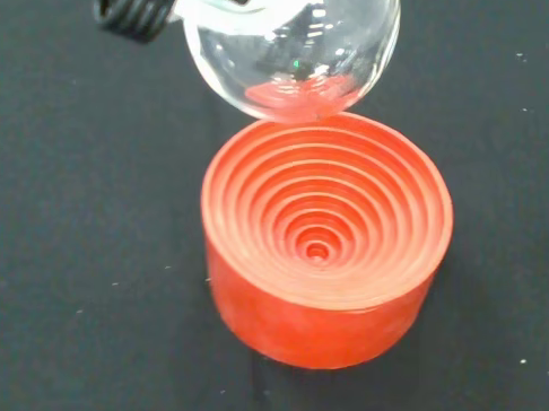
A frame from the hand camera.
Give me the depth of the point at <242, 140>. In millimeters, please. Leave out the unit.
279
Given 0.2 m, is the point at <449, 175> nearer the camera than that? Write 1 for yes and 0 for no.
0
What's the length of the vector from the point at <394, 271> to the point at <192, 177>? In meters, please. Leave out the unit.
0.117
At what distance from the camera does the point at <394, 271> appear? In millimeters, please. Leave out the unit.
259
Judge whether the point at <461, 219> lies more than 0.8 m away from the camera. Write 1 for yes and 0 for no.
0
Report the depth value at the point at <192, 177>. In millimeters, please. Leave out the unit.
331
